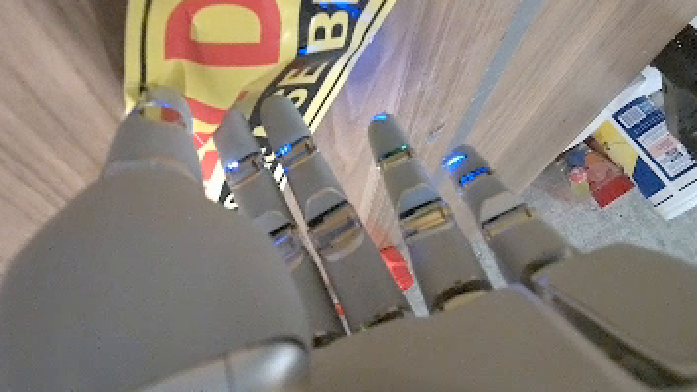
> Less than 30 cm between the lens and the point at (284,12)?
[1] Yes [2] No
1
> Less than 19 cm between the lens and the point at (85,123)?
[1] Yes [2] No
1
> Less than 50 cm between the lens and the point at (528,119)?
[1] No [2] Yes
2
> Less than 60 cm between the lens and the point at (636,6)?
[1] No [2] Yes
2
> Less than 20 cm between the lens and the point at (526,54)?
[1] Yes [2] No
2
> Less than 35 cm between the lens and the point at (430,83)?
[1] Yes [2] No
1
